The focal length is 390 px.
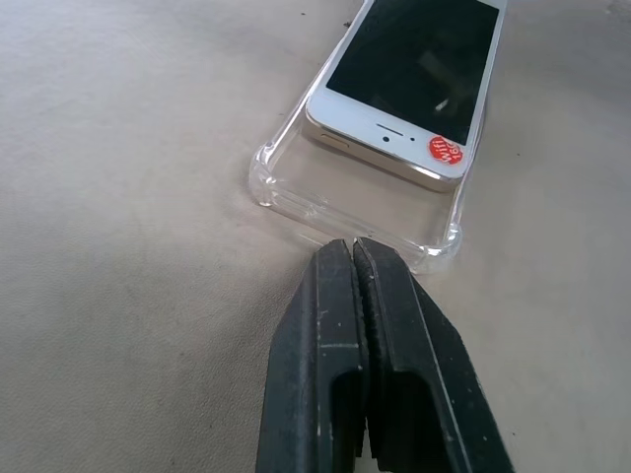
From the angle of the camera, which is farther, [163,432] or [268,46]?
[268,46]

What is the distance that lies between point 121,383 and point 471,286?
0.330 ft

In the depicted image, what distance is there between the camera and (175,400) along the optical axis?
8.4cm

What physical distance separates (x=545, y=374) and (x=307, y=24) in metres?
0.151

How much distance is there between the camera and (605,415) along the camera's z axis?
0.100 metres

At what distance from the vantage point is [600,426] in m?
0.099

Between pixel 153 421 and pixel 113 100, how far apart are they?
9.6 cm

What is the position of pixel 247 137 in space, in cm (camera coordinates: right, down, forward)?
(-2.1, -3.1, 12.0)

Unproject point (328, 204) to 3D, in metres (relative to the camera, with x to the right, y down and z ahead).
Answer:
(0.004, -0.011, 0.125)

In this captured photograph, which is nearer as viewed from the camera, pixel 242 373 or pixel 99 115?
pixel 242 373

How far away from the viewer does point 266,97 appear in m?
0.132

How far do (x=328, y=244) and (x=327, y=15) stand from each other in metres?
0.111

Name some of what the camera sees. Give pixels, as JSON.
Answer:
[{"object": "clear plastic phone case", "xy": [295, 196]}]

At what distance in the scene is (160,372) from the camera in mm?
86

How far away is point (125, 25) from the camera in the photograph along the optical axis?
0.141 meters

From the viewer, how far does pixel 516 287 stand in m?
0.122

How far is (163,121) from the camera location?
0.392 ft

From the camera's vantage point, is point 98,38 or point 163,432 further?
point 98,38
